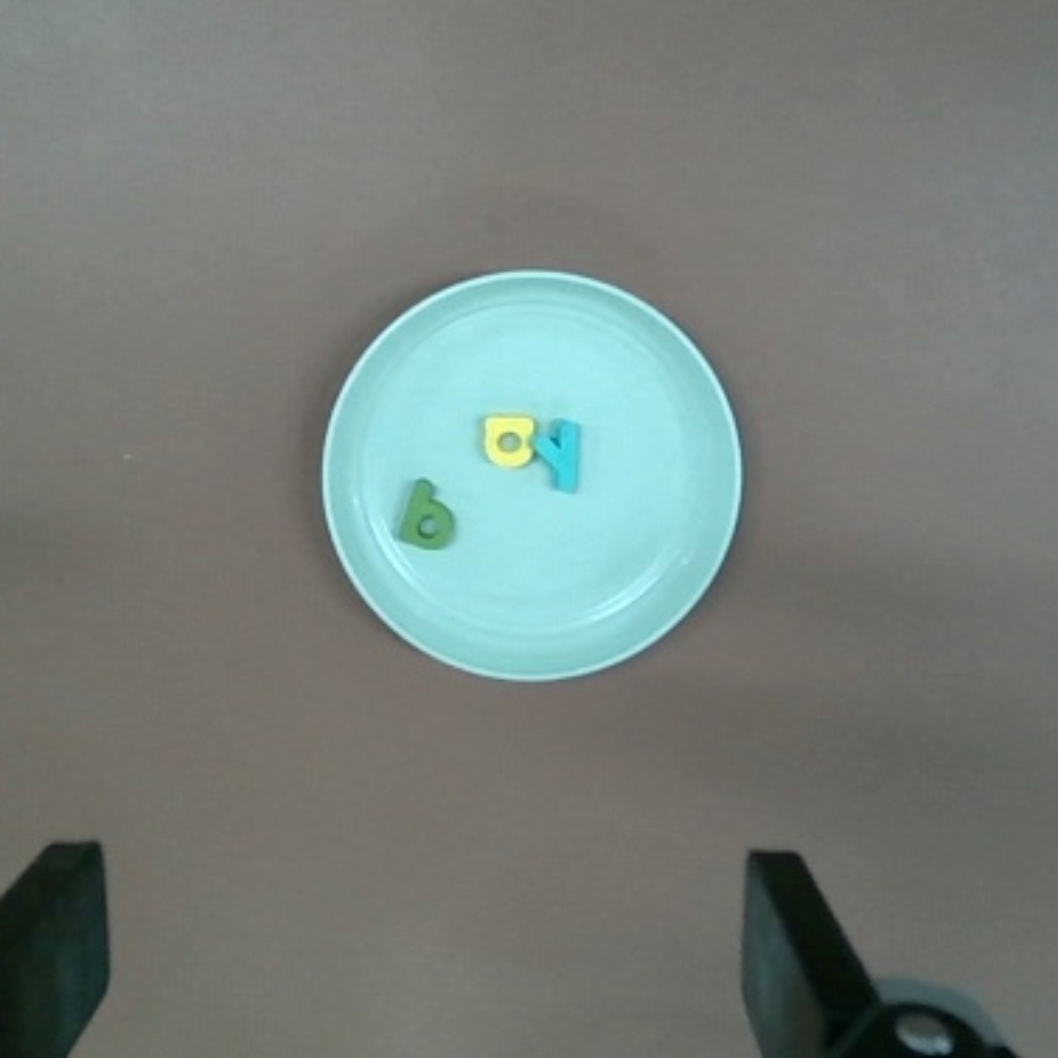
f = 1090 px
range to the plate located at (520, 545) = 0.541 m.
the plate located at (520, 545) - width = 0.196 m.
